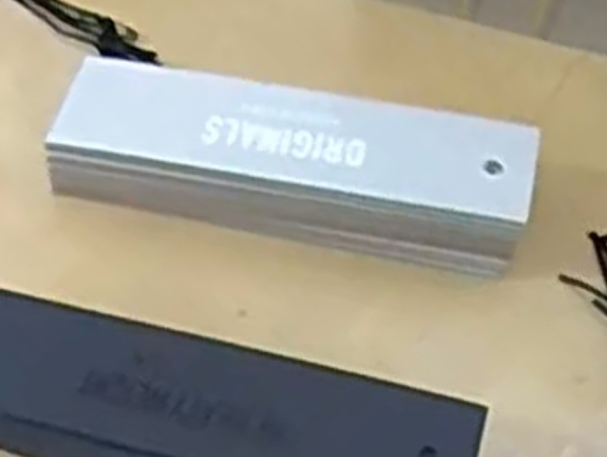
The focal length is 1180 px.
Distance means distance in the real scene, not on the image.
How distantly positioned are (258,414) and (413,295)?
62 mm

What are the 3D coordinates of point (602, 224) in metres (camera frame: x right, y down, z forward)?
(0.082, -0.001, 0.323)

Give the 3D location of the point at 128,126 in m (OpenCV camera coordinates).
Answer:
(-0.046, -0.027, 0.312)

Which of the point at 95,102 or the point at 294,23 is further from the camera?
the point at 294,23

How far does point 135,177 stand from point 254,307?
4.7cm

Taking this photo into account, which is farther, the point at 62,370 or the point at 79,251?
the point at 79,251

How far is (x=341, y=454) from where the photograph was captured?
0.859 ft

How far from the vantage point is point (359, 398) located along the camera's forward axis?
10.65 inches

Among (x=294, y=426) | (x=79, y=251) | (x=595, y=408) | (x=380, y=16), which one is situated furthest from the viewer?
(x=380, y=16)

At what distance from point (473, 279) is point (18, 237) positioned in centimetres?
12.7

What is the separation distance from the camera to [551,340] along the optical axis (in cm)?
30.5

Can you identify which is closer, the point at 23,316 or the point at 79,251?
the point at 23,316

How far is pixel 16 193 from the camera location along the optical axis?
0.336m

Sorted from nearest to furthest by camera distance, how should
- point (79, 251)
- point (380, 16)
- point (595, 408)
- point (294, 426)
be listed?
point (294, 426) → point (595, 408) → point (79, 251) → point (380, 16)

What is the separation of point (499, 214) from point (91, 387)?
0.111 m

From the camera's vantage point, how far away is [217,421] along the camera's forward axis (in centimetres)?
26.8

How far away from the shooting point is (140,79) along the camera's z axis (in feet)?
1.060

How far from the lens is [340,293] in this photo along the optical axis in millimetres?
310

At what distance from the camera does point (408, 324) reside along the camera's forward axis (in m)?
0.306

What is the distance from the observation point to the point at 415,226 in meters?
0.305

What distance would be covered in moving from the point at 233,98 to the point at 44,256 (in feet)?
0.224

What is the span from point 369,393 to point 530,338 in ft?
0.186

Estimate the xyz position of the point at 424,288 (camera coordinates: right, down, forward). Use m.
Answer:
(0.032, 0.016, 0.312)
